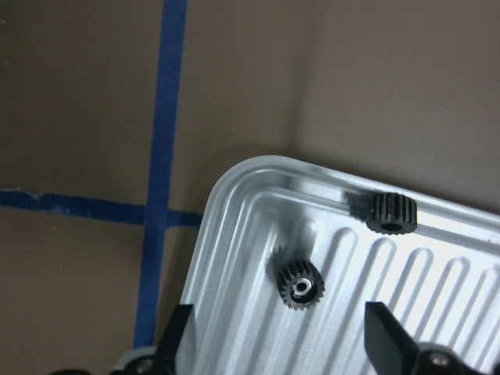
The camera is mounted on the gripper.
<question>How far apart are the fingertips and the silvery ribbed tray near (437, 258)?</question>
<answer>Something like 88 mm.</answer>
